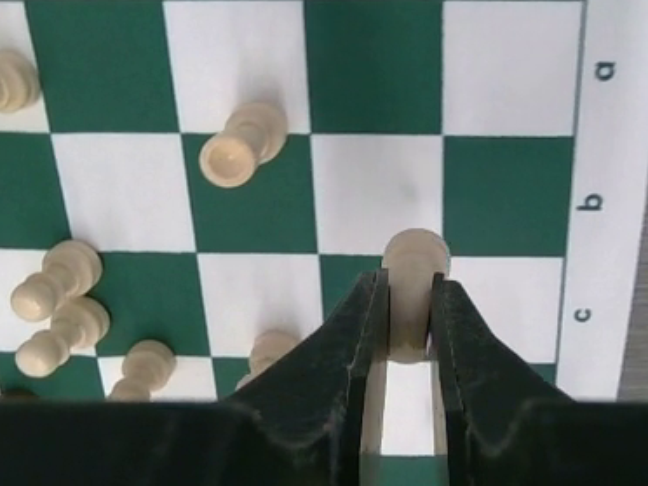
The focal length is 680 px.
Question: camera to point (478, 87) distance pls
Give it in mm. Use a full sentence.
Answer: Measured from the camera, point (478, 87) is 179 millimetres away.

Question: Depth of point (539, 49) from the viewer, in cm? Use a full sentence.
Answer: The estimated depth of point (539, 49) from the camera is 17.3 centimetres.

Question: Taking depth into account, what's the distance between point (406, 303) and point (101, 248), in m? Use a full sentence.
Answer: The Euclidean distance from point (406, 303) to point (101, 248) measures 0.113 metres.

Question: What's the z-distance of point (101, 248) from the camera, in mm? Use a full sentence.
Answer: In this image, the depth of point (101, 248) is roughly 218 millimetres.

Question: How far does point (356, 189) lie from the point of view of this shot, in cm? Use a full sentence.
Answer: The camera is separated from point (356, 189) by 19.7 centimetres.

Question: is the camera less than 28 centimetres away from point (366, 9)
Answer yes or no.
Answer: Yes.

